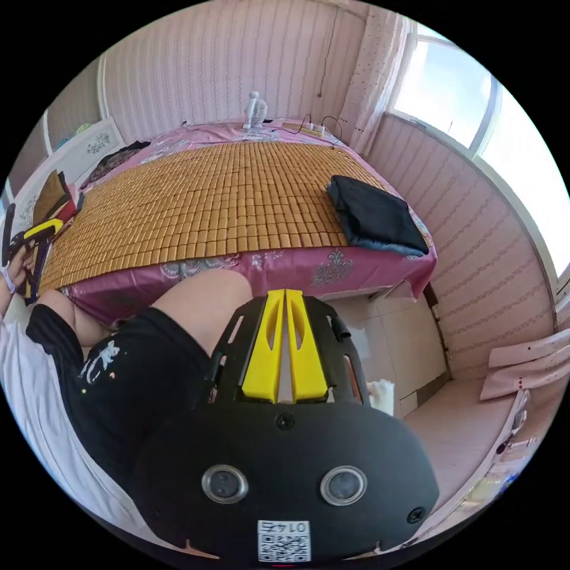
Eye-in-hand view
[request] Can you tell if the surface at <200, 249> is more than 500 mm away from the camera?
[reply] No.
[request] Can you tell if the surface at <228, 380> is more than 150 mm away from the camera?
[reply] No.
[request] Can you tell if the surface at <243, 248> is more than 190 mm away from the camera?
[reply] Yes.
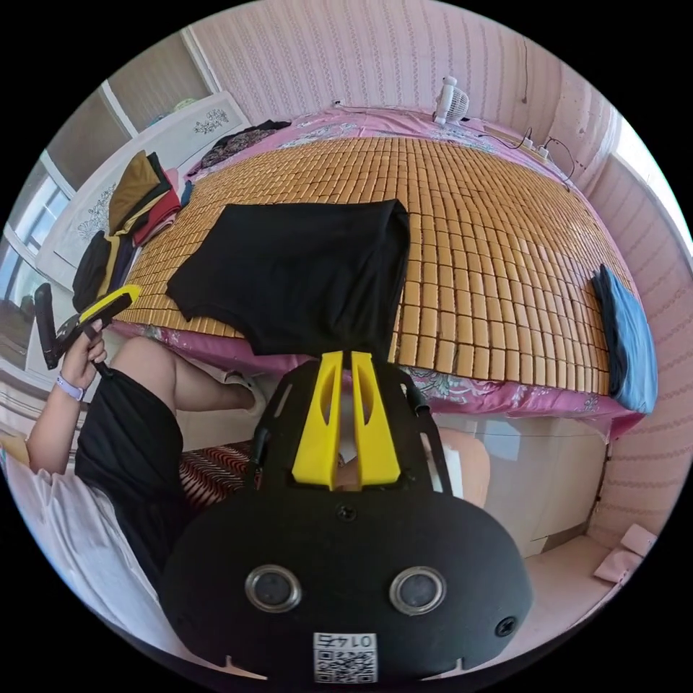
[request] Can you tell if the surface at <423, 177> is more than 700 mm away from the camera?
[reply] No.
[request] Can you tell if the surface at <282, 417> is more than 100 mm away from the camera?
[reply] No.
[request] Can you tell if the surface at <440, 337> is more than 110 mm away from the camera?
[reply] Yes.
